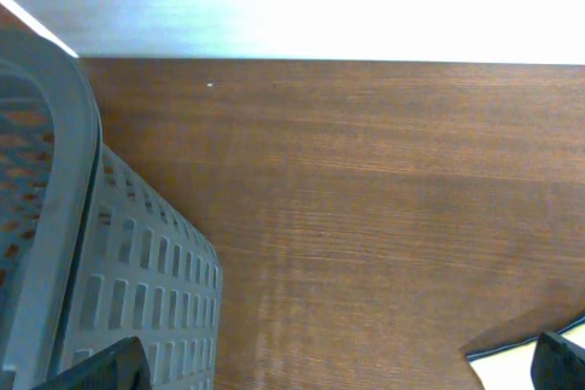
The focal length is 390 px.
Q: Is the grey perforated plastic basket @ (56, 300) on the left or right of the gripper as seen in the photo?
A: Left.
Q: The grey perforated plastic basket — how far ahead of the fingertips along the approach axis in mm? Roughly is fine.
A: Approximately 55mm.
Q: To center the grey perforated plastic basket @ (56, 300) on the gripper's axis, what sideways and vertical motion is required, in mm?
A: 115mm to the left; 26mm down.
